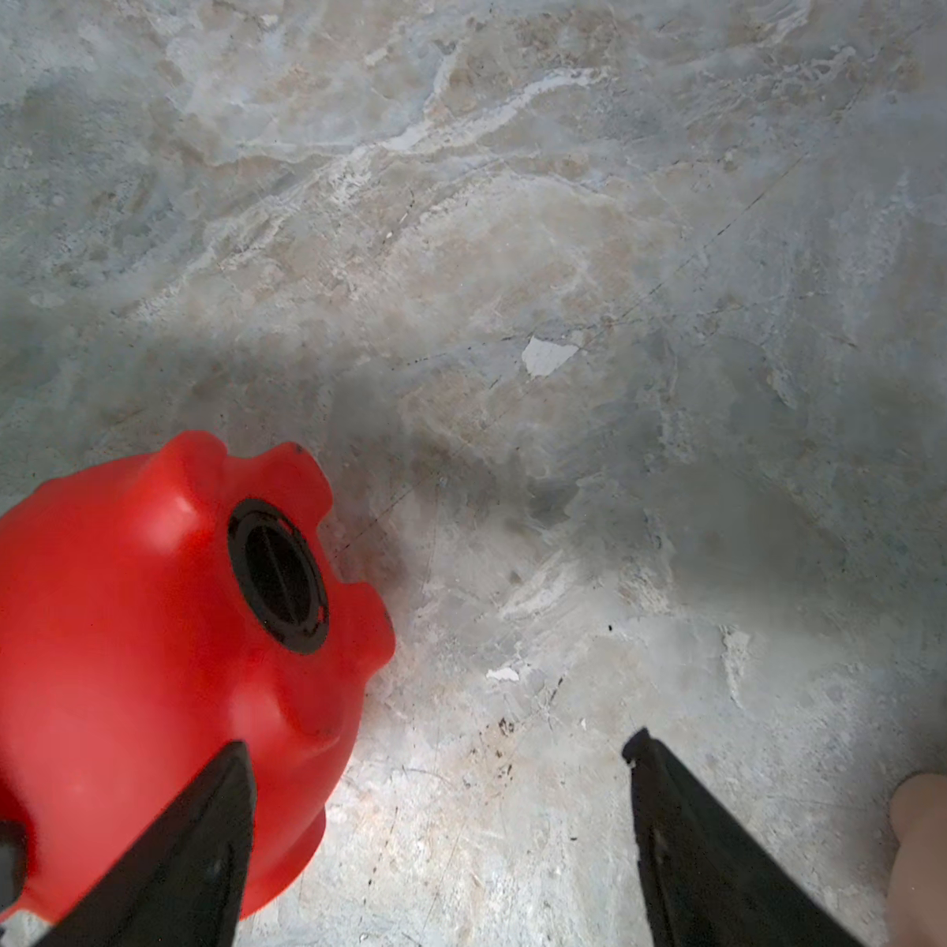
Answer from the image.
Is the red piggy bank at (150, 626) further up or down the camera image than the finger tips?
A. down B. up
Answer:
B
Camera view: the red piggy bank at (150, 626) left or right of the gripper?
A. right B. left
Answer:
B
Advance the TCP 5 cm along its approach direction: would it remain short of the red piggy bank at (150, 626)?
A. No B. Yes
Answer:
A
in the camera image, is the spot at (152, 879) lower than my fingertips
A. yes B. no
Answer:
A
